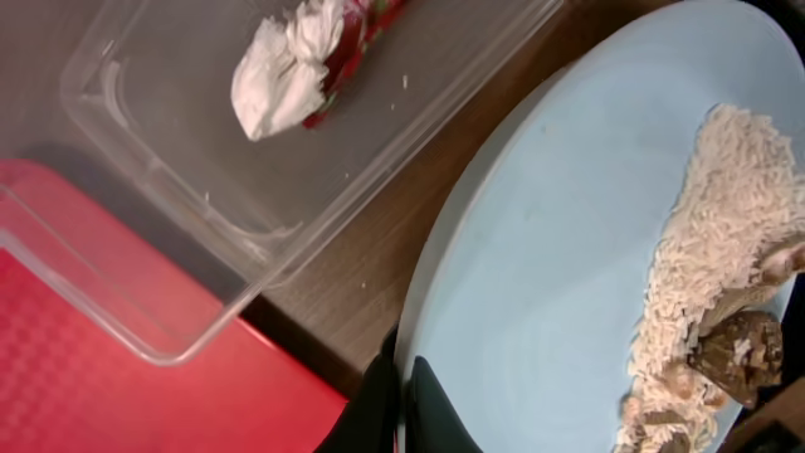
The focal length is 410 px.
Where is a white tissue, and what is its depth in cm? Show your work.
Position in the image: (281, 73)
Edge pixels: (245, 57), (324, 77)
Size in pixels = √((324 - 245)² + (77 - 57)²) = 81 px
Actual size ≈ 4.0 cm
Depth = focal length × actual size / size in pixels = 410 × 4.0 / 81 = 20.2 cm
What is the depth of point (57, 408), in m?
0.32
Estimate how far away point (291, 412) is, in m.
0.30
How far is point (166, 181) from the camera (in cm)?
26.7
